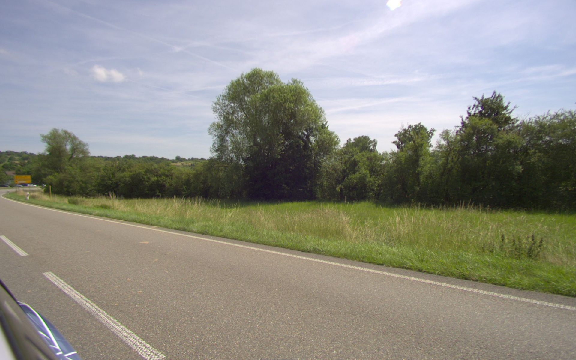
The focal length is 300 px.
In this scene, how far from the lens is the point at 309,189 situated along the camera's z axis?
3261cm

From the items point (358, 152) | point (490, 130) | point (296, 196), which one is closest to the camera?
point (490, 130)

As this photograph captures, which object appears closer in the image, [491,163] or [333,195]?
[491,163]

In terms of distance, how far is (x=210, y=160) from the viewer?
37775 mm

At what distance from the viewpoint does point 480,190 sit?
2398 centimetres

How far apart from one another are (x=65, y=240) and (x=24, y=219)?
9.63 meters

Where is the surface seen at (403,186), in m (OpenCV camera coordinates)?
(10.83, 0.65, 27.07)

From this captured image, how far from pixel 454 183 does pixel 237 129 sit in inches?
988

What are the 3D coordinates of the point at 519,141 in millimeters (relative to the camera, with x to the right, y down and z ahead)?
(17203, -2653, 21826)

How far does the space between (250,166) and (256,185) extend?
219 centimetres

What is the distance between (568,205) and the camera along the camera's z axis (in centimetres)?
2173

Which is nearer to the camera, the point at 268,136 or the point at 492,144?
the point at 492,144

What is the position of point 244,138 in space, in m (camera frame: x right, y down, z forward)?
(-4.86, -4.98, 37.76)

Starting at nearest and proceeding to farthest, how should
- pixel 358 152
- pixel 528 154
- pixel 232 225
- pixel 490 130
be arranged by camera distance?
pixel 232 225, pixel 528 154, pixel 490 130, pixel 358 152

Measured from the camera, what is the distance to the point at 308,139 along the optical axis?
32528 millimetres

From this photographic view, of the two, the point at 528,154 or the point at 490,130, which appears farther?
the point at 490,130

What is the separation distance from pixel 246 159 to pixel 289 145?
5.89 m

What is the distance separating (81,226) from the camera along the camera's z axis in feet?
39.5

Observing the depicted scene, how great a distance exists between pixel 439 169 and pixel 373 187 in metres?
6.60

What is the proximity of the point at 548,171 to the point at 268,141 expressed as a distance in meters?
22.8

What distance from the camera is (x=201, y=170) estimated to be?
44186 millimetres

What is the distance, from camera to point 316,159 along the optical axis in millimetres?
36546

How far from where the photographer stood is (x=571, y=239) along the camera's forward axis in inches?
441
